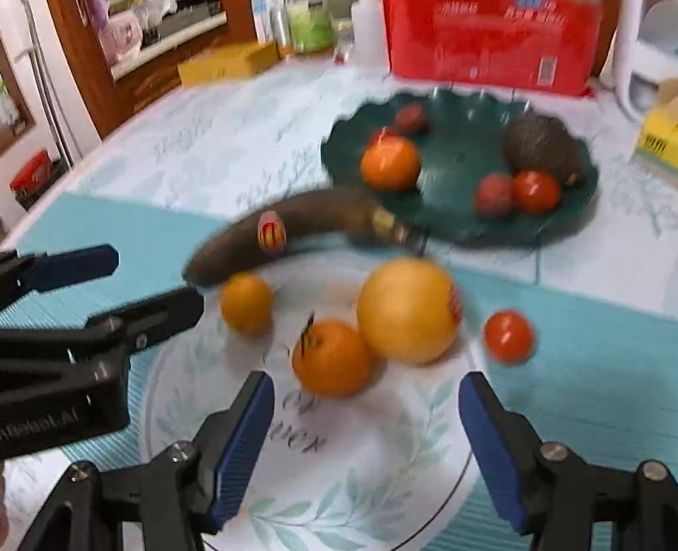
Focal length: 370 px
**Give me the range from the camera to the point at column 214, row 436.
A) 51 mm
B) 85 mm**
B)

**Depth check: which is nearer the camera, the point at column 106, row 162 or the point at column 669, row 168?
A) the point at column 669, row 168
B) the point at column 106, row 162**
A)

**What's the distance from my viewpoint to the point at column 81, row 338?
A) 46 mm
B) 98 mm
C) 212 mm
D) 21 mm**
B)

**How far away does the point at column 157, row 62 sit from the point where this was shot?
A) 689 mm
B) 1236 mm**
B)

**Please report the distance between the lens and the point at column 460, row 459.
A) 23 mm
B) 44 mm
C) 83 mm
D) 155 mm**
D)

**Not the pixel distance, the real one: how far is the point at column 81, row 338 from the point at column 214, row 436?
A) 58 mm
B) 230 mm
C) 458 mm
D) 115 mm**
A)

**Where along the depth axis is the point at column 353, row 541, counting from the camera?
A) 98 mm
B) 138 mm**
B)

